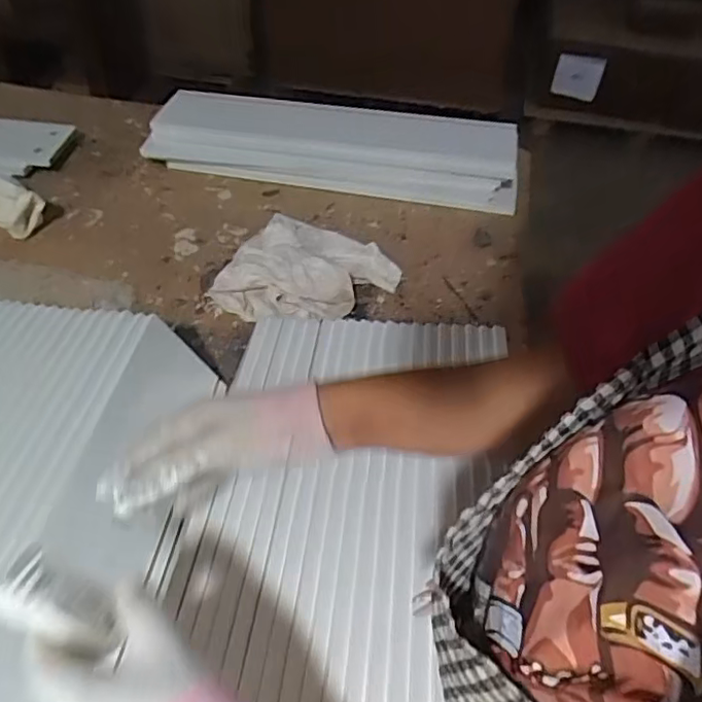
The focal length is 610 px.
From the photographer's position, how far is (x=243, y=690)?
40.0cm

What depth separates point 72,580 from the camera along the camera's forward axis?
12.75 inches

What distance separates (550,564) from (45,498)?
44.7 centimetres

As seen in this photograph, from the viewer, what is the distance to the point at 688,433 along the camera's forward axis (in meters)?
0.196

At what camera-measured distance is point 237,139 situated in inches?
46.12

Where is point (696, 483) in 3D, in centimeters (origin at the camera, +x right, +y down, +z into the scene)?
(11.1, 4.2, 19.5)

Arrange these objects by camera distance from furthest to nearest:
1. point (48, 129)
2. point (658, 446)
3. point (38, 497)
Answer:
point (48, 129) > point (38, 497) > point (658, 446)

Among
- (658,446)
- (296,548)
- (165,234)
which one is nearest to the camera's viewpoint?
(658,446)

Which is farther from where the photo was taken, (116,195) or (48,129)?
(48,129)

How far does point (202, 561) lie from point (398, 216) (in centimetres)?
75.7

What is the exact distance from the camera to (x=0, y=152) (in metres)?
1.194

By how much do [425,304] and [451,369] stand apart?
48.4 cm

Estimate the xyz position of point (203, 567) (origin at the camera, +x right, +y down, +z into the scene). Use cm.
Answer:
(-11.2, 16.5, 46.3)

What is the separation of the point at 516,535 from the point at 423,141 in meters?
1.004

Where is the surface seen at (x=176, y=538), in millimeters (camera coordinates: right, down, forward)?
(-133, 143, 464)

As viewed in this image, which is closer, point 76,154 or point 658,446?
point 658,446

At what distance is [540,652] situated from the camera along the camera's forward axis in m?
0.216

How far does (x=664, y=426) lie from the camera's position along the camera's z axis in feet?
0.667

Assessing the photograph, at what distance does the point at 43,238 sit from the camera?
1027 mm

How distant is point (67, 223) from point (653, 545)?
109.8cm

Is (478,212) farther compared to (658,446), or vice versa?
(478,212)

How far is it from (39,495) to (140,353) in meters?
0.191

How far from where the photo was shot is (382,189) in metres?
1.128
